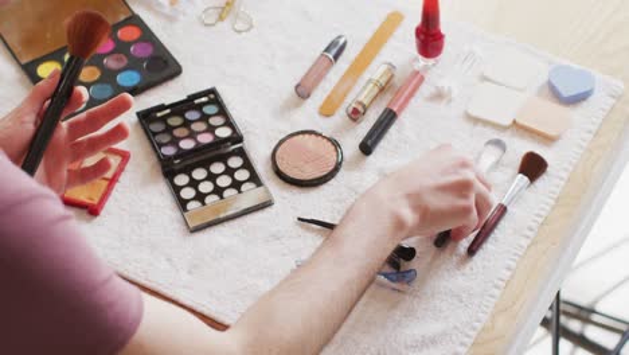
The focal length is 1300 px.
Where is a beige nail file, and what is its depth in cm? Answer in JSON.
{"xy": [360, 63], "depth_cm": 145.5}
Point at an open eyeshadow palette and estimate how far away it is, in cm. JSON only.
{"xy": [204, 159], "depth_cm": 137.8}
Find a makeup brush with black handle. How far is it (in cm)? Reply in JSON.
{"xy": [79, 53], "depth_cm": 128.5}
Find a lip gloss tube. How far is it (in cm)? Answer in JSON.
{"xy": [391, 112], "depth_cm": 139.8}
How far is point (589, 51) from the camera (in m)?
1.46
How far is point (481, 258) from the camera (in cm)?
129.5
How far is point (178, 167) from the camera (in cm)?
137.5
